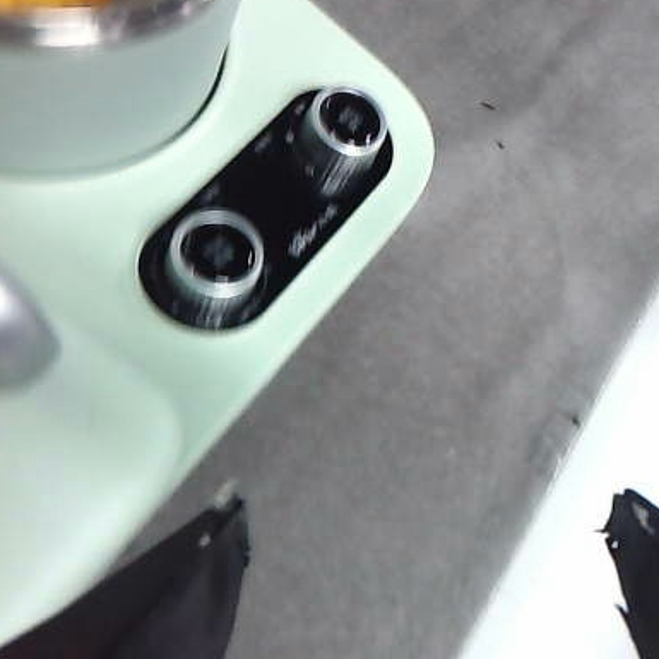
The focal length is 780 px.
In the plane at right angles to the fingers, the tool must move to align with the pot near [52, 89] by 11.4 centimetres to the left and 5.7 centimetres up.
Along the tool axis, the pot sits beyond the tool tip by 13.7 centimetres.
